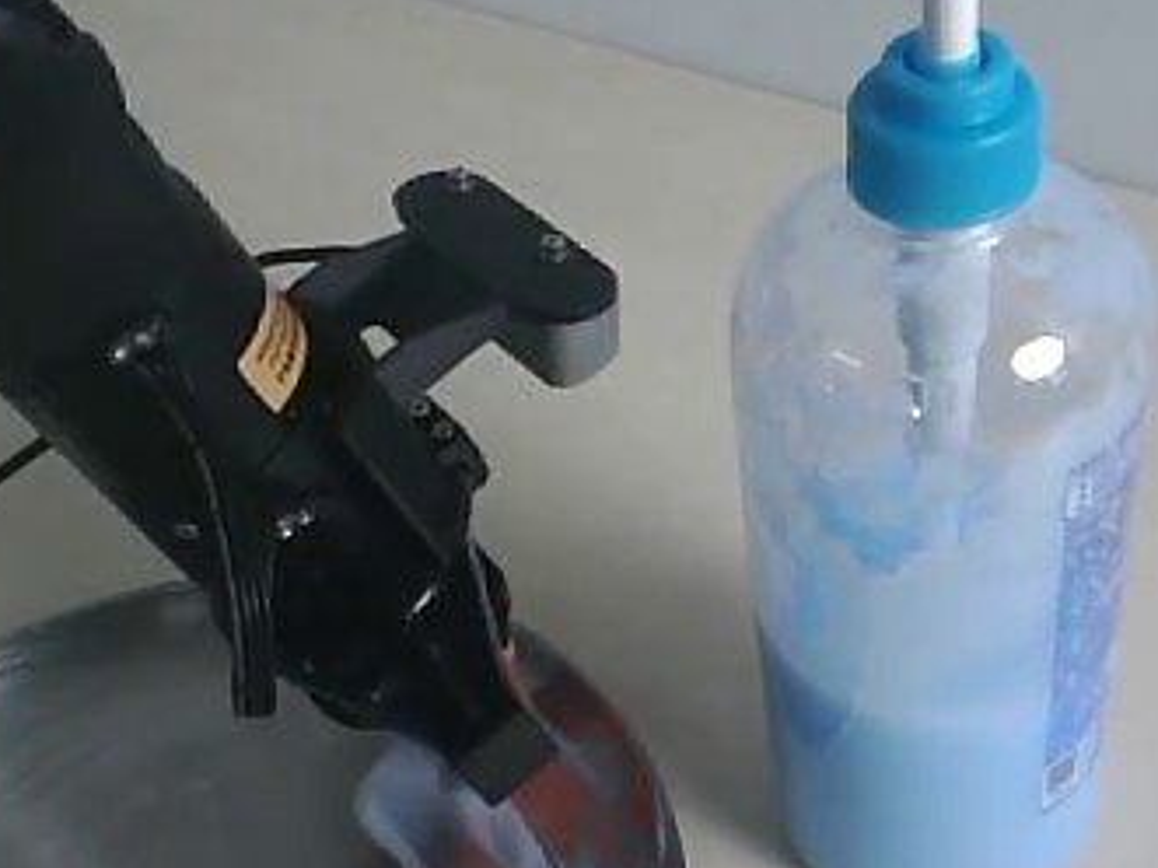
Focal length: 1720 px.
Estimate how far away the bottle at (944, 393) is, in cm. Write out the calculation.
Actual size ≈ 8.6 cm
Endpoints: (732, 393), (1149, 393)
Size in the image = 1149 − 732 = 417 px
Depth = focal length × actual size / size in the image = 1720 × 8.6 / 417 = 35.5 cm
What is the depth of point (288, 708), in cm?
50.9
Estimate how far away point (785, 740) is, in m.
0.431
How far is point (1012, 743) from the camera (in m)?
0.400
